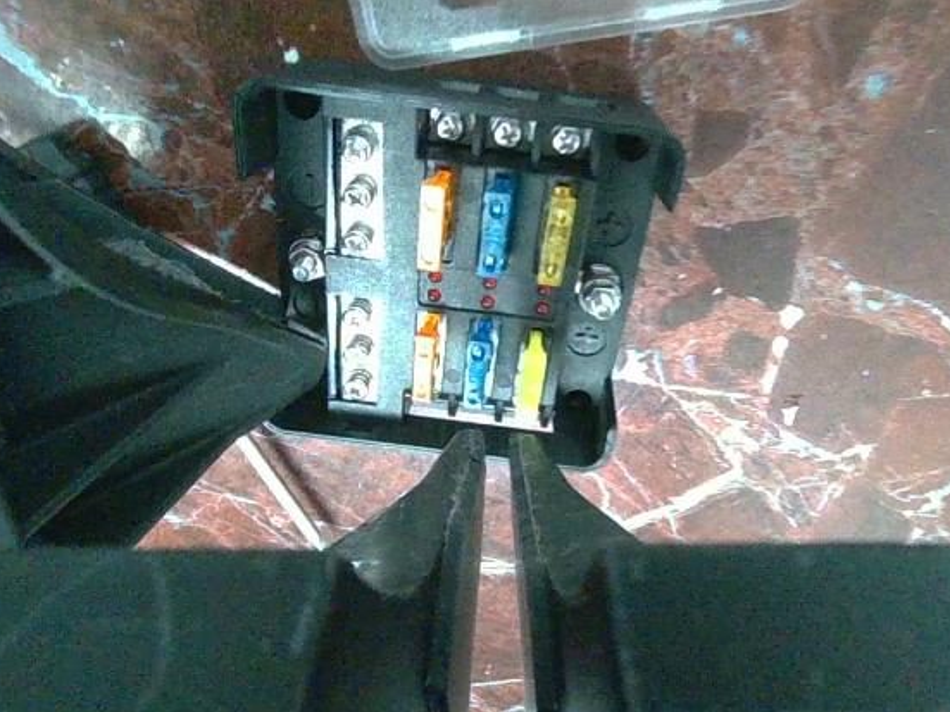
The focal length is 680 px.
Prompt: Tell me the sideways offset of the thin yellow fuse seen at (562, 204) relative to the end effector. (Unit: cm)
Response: right: 1.8 centimetres

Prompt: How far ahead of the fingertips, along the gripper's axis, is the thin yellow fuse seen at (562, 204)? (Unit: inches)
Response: around 1.3 inches

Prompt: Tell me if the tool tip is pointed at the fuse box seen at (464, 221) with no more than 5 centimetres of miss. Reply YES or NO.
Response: YES

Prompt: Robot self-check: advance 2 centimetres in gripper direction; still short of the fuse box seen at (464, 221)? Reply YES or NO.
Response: YES

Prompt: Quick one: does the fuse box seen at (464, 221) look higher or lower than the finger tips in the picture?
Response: higher

